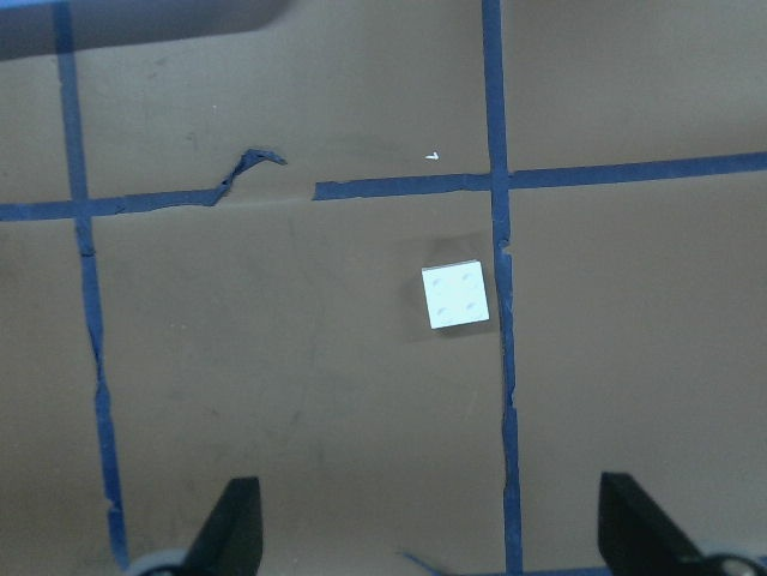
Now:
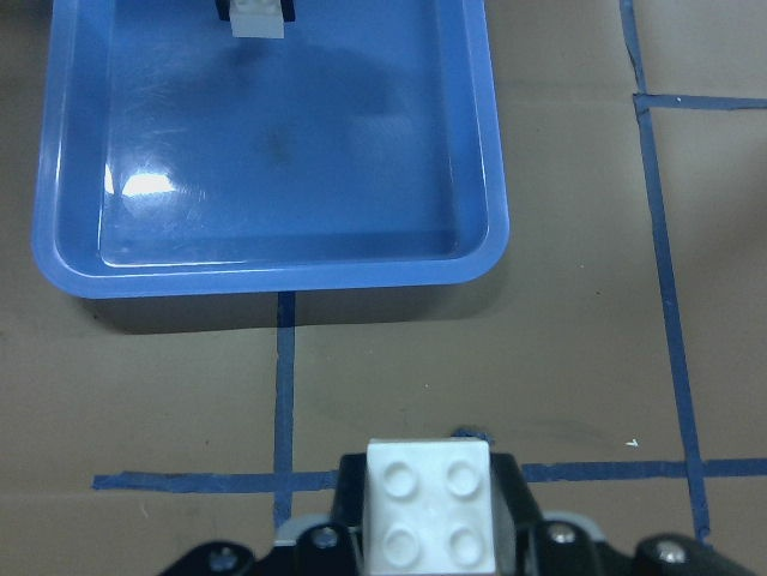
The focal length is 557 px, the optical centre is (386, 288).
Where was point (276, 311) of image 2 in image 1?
[52, 34]
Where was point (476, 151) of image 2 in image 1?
out of view
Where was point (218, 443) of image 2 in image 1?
[16, 174]
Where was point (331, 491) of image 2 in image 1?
[126, 215]
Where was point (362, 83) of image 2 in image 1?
out of view
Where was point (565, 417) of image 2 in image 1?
[361, 132]
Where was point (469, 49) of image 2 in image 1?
out of view
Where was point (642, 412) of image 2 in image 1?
[447, 123]
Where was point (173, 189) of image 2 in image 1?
out of view
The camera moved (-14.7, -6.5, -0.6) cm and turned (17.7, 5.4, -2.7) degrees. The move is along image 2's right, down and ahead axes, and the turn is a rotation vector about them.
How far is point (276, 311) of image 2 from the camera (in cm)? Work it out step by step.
Same point in image 1: (52, 34)
Lens distortion: small
Corrected for the turn = (52, 34) rotated by (-17.7, -5.4, 2.7) degrees = (20, 197)
Parallax in x = 20 - 276 = -256 px
Pixels from centre = 20 - 386 = -366 px
Depth = (focal length · move right - pixels from centre · move ahead) / parallax = (557 · (-14.7) - (-366) · (-0.6)) / (-256) = (-8187.9 - 219.6) / (-256) = -8407.5 / (-256) = 32.8 cm
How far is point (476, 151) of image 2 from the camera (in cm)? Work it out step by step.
Same point in image 1: out of view, so can't triangulate
Depth ≈ 33.2 cm
